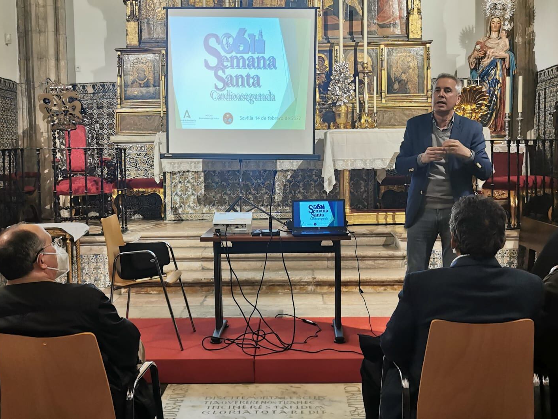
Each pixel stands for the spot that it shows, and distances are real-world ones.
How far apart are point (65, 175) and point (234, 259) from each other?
121 inches

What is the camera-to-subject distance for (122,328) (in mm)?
2012

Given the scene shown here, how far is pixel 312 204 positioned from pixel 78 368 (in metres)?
2.08

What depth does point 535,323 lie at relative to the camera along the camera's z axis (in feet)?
6.04

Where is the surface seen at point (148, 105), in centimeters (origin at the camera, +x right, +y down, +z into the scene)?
(-174, -138, 766)

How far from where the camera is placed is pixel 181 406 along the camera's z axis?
304 cm

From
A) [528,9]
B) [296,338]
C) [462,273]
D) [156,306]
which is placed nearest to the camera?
[462,273]

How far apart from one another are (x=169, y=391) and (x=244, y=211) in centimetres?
437

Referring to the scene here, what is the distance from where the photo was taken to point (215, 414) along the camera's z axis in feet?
9.60

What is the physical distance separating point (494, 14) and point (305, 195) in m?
3.19

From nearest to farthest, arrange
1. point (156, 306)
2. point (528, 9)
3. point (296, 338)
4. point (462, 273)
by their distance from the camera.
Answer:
point (462, 273) < point (296, 338) < point (156, 306) < point (528, 9)

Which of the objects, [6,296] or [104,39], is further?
[104,39]

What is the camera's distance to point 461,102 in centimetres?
714

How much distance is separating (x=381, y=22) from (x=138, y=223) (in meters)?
4.07

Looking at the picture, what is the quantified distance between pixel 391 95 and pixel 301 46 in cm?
263

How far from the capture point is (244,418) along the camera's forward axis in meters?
2.87

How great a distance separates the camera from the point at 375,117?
22.0 feet

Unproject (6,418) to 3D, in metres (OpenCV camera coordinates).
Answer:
(-0.89, 0.69, 1.89)

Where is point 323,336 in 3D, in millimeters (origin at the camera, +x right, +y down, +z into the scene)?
(295, 835, 3811)

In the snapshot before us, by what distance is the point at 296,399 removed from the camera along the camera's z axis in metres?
3.14

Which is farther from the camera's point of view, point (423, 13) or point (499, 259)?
point (423, 13)

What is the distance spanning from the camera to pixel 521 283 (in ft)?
5.80

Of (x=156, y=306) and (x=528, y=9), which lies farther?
(x=528, y=9)
